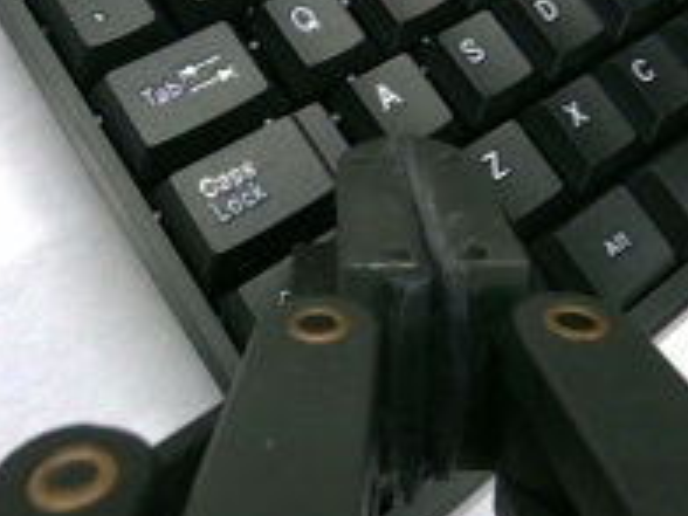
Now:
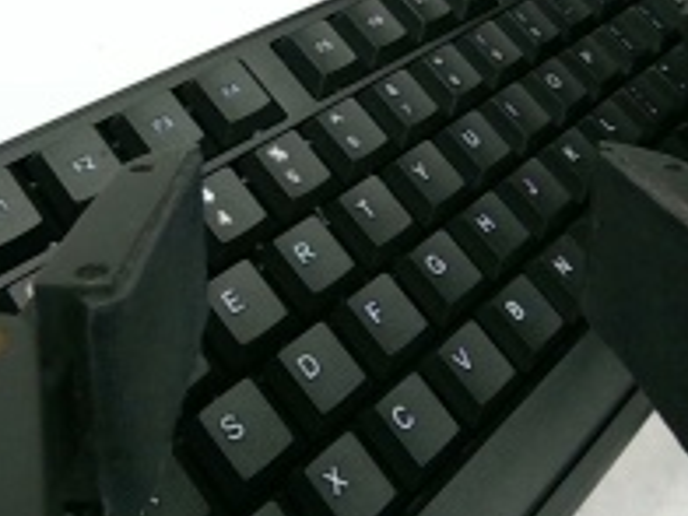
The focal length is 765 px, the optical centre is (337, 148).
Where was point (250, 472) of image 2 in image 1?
[491, 92]
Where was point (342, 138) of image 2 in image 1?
out of view
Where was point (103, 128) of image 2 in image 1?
out of view
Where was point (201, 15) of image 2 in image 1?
out of view
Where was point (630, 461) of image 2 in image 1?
out of view
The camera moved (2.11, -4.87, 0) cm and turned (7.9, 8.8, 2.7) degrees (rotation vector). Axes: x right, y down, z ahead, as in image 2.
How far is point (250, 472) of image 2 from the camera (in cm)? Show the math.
Same point in image 1: (491, 92)
Lens distortion: small
Without the rotation = (491, 92) rotated by (-7.9, -8.8, -2.7) degrees = (371, 194)
Shift in y = 194 - 472 = -278 px
Pixels from centre = 194 - 148 = 46 px
Depth = (focal length · move down - pixels from centre · move ahead) / shift = (765 · (-4.87) - 46 · 0) / (-278) = (-3725.55 - 0) / (-278) = -3725.55 / (-278) = 13.4 cm
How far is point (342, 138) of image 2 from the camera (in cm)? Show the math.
Same point in image 1: out of view, so can't triangulate
Depth ≈ 17.6 cm
